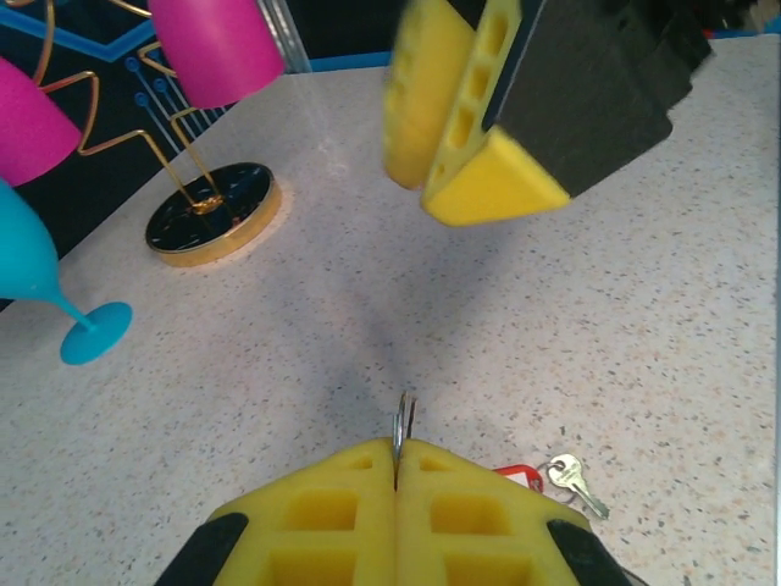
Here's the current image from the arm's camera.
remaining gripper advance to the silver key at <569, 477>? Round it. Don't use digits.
eleven centimetres
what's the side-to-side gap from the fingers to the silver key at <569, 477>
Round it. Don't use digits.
nine centimetres right
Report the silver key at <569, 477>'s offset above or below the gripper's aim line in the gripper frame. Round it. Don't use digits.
thirteen centimetres down
